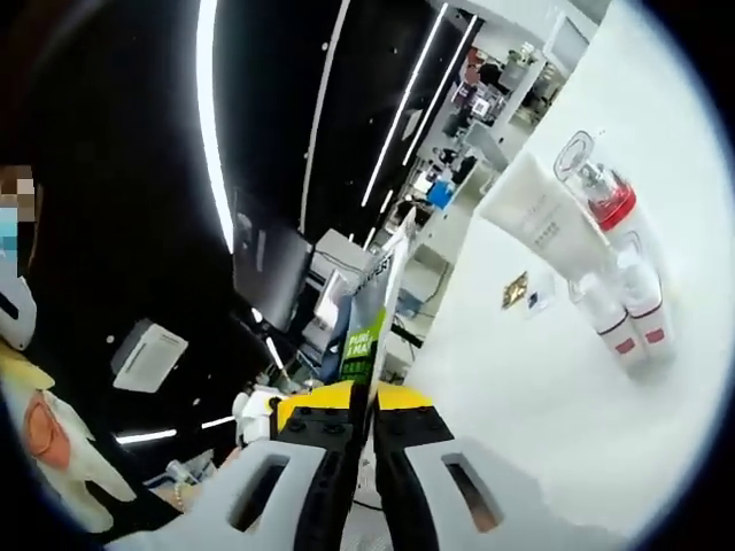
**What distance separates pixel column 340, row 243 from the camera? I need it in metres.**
4.895 m

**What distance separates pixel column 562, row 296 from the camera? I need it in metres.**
0.251 m

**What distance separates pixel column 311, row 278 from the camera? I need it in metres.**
0.976 m

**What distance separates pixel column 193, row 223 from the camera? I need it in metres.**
2.046 m

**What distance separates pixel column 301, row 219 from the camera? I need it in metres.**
4.016 m

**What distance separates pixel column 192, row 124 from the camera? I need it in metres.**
1.363 m

